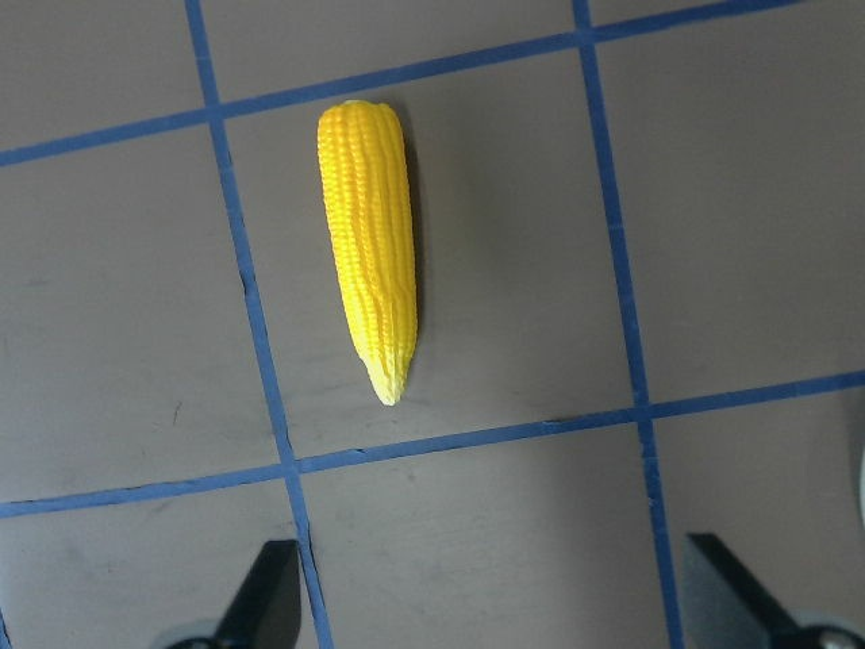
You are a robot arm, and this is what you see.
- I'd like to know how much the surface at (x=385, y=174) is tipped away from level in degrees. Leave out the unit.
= 38
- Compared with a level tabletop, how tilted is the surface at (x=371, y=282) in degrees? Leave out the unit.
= 6
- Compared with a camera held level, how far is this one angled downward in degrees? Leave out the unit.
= 82
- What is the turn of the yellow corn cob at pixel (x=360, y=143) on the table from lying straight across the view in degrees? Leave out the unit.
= 84
